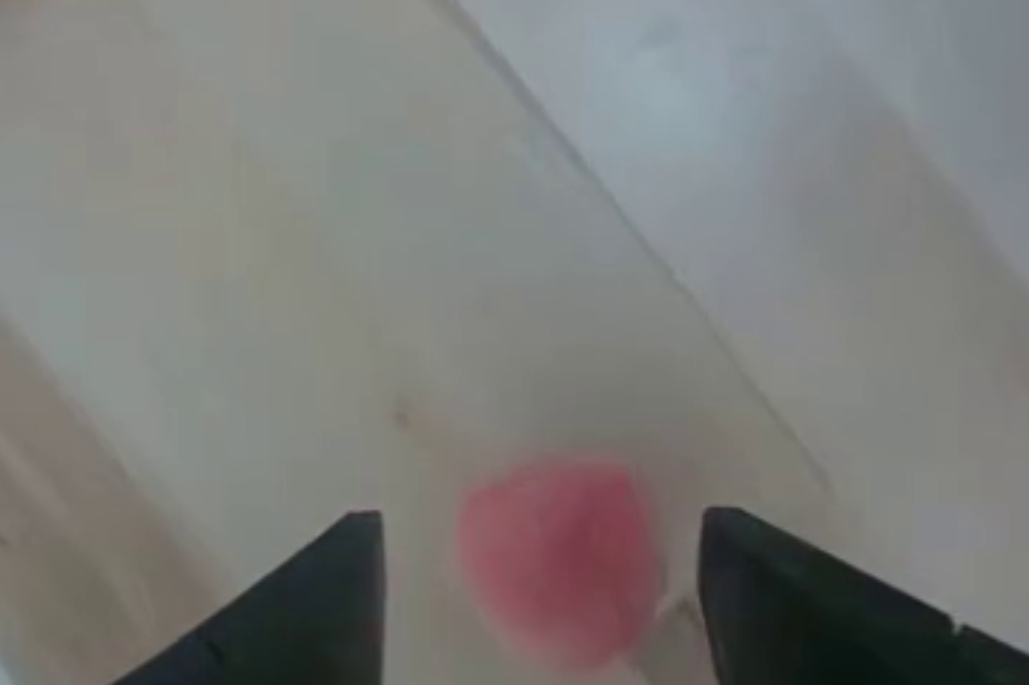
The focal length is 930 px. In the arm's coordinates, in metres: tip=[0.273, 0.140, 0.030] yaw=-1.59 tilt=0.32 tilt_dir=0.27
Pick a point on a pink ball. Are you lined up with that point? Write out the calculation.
Pink ball: pixel (557, 548)
Going straight down, the gripper lands at: (546, 495)
Gap right in the image ≈ 0.002 m
Gap up in the image ≈ -0.008 m
Image right, in the arm's axes = (cos(yaw), sin(yaw)) = (cos(-1.59), sin(-1.59)) = (-0.019, -1.000)
Image up, in the arm's axes = (-sin(yaw), cos(yaw)) = (1.000, -0.019)
Move = gap right × image right + gap up × image up = 0.002 × (-0.019, -1.000) + (-0.008) × (1.000, -0.019) = (-0.008, -0.002) m
New position = tip + move = (0.273, 0.140) + (-0.008, -0.002) = (0.265, 0.138) m
Distance to move = √((-0.008)² + (-0.002)²) = 0.008 m
Lined up (within 0.02 m)? 0.008 < 0.02, so yes
